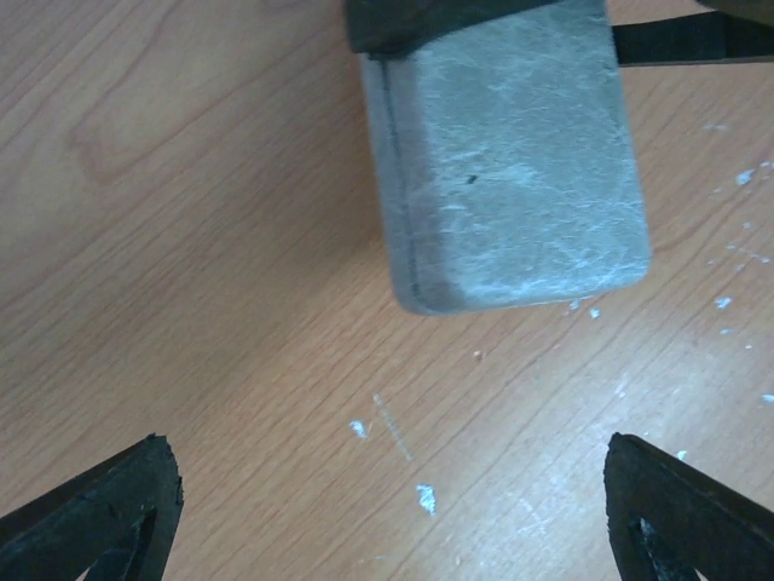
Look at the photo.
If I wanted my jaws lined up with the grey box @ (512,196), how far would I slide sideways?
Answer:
1.1 in to the right
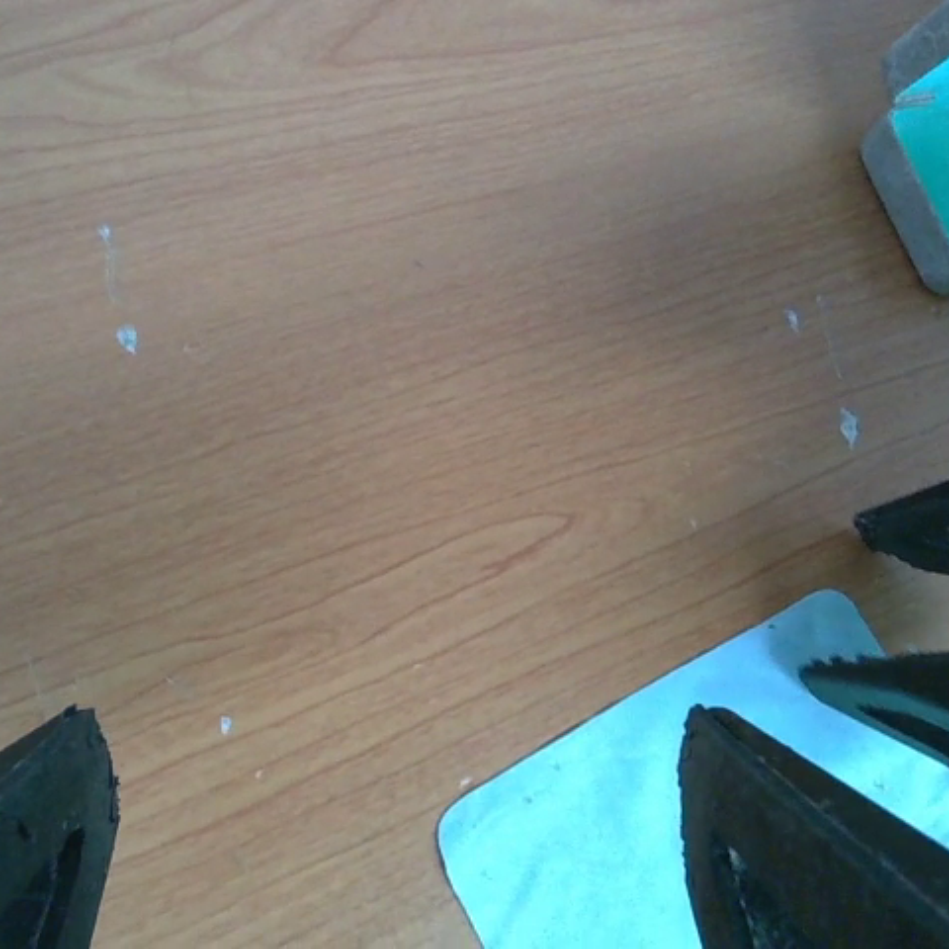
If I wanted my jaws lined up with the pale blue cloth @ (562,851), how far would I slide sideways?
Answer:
1.7 in to the right
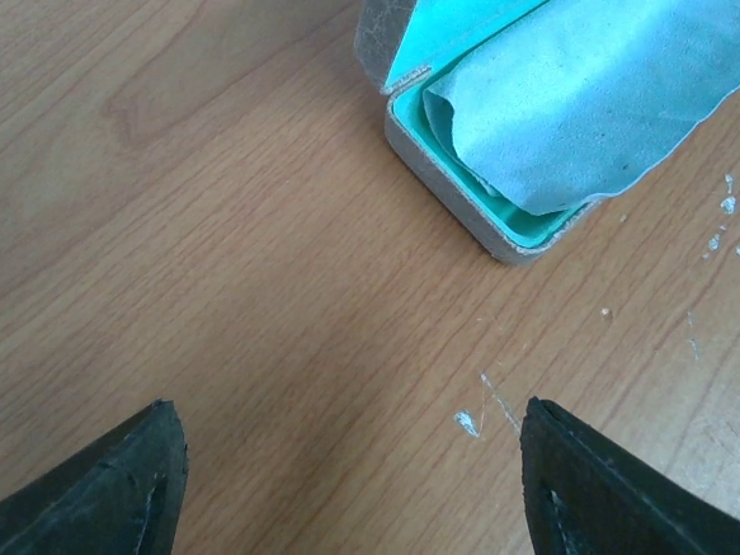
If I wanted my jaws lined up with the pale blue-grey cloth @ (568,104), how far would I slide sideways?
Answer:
2.8 in to the right
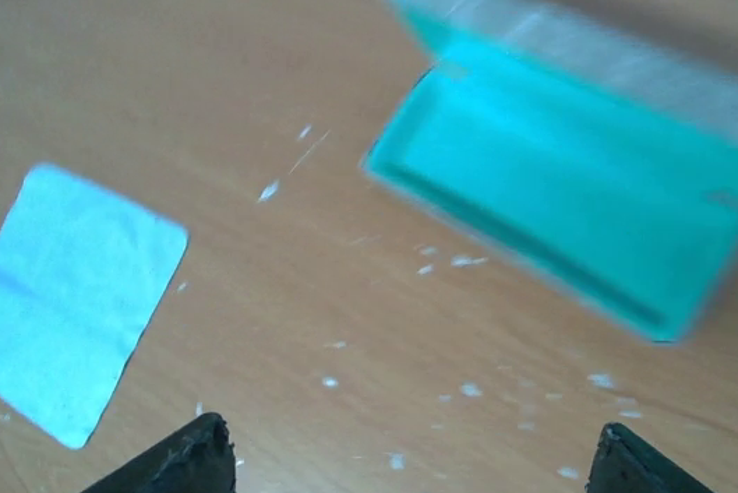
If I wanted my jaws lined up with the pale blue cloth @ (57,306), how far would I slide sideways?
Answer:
8.3 in to the left
